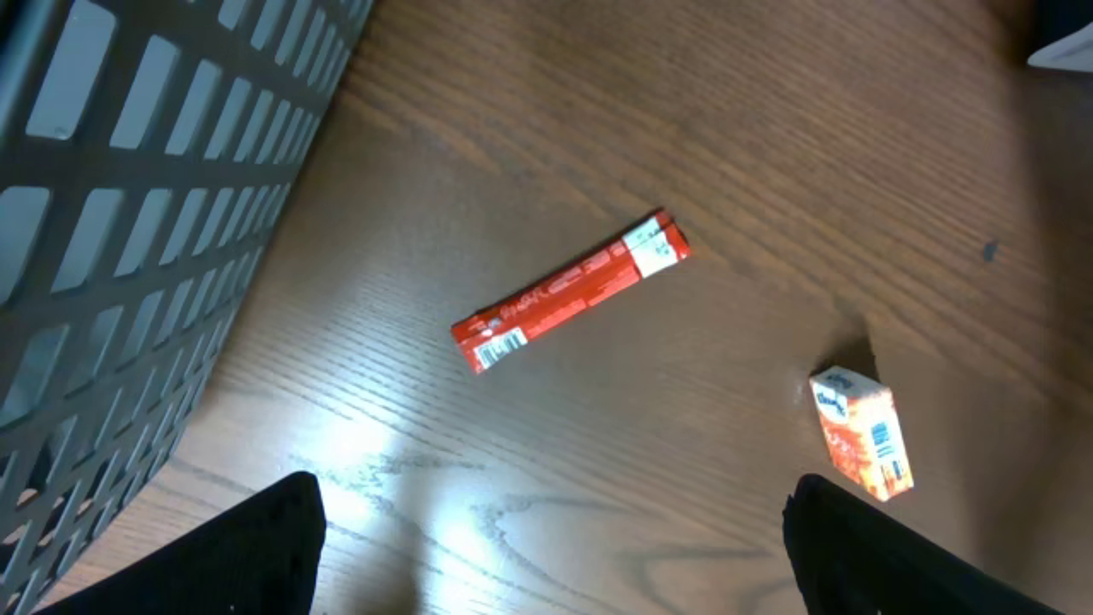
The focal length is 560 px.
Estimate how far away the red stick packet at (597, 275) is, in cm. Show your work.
True span ≈ 15.8 cm
Edges: (463, 351), (679, 230)
Span in pixels = √((679 - 463)² + (351 - 230)²) = 248 px
Distance from the camera = focal length × true span / span in pixels = 560 × 15.8 / 248 = 35.7 cm
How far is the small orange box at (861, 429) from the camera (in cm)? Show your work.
True span ≈ 8.6 cm
Edges: (845, 369), (881, 501)
Span in pixels = √((881 - 845)² + (501 - 369)²) = 137 px
Distance from the camera = focal length × true span / span in pixels = 560 × 8.6 / 137 = 35.2 cm
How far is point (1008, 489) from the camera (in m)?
0.42
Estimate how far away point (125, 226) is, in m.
0.14
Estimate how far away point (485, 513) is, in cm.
38.2
